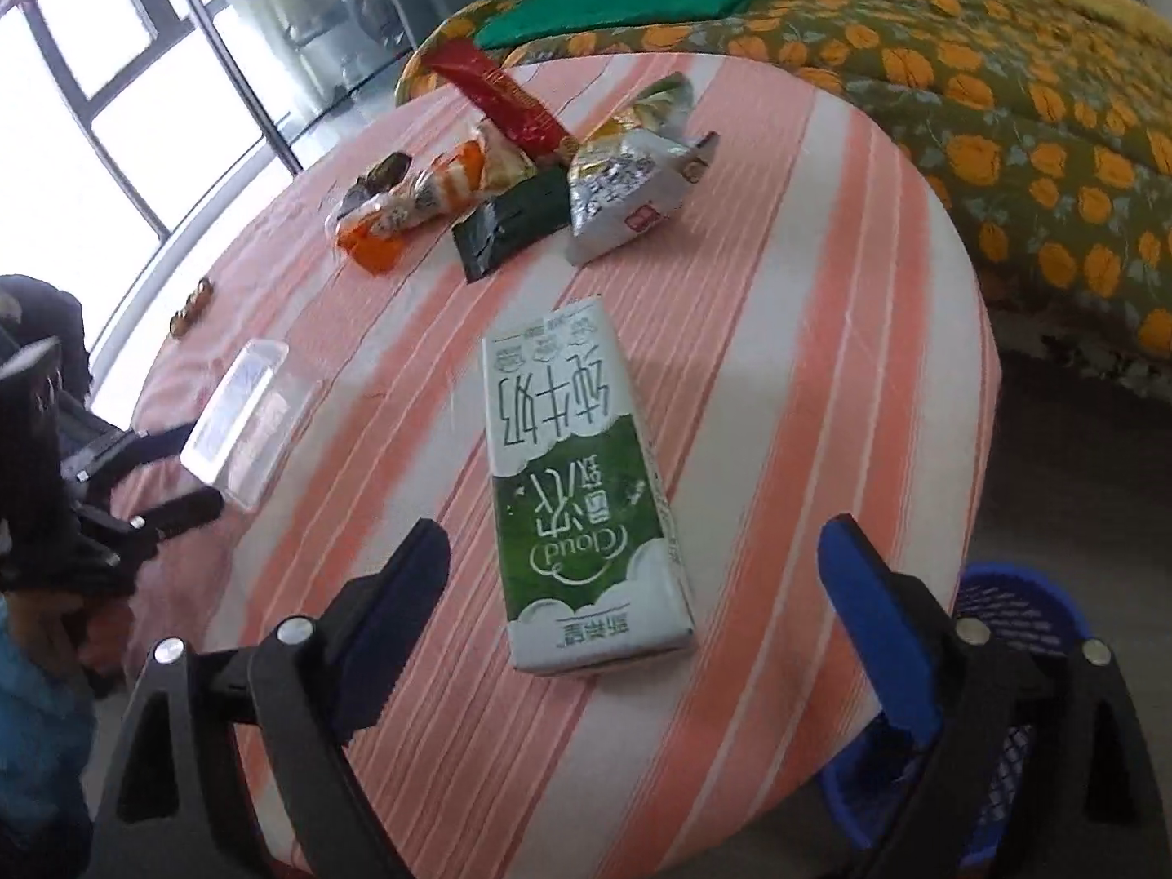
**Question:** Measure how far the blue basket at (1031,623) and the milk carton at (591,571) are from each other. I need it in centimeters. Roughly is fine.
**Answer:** 44

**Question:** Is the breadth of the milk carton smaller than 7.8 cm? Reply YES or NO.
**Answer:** YES

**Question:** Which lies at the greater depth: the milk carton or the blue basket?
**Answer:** blue basket

